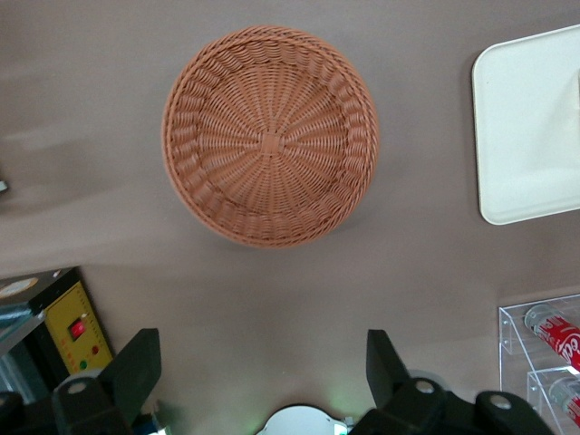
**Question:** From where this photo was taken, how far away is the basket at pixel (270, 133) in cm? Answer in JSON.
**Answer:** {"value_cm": 50.8}

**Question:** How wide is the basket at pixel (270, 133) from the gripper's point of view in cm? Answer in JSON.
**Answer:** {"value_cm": 28.5}

